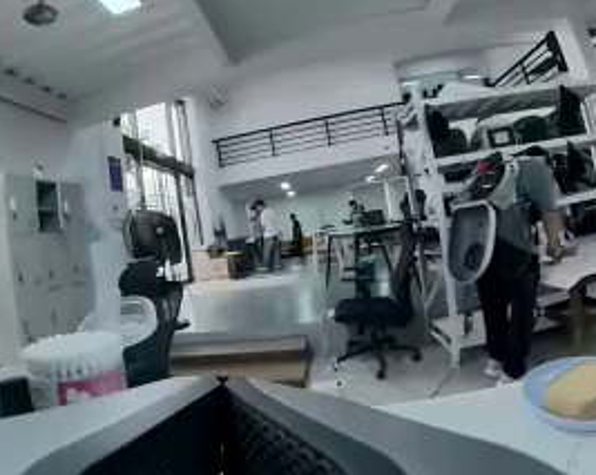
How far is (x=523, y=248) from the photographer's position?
1.835m

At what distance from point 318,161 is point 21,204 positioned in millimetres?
3651

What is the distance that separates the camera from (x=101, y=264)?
285.8 cm

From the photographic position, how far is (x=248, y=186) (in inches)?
193.48

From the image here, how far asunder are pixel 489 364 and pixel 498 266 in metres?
0.706

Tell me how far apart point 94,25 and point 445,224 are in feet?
9.653

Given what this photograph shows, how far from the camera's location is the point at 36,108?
246.7 cm

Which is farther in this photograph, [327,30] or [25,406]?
[327,30]

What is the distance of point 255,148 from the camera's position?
4736mm

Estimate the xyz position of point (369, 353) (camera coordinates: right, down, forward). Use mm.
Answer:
(619, 980, 2836)

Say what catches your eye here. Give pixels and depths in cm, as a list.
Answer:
- container (72, 366): 14.4 cm

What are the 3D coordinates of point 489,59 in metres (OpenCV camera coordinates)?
(4.332, -3.759, 6.533)

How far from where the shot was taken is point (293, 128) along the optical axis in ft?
15.381

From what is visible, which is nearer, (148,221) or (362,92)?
(148,221)

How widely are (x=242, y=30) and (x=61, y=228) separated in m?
2.267

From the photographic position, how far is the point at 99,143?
11.904 feet

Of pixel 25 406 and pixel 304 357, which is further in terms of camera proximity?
pixel 304 357

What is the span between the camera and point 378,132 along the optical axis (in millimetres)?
4601
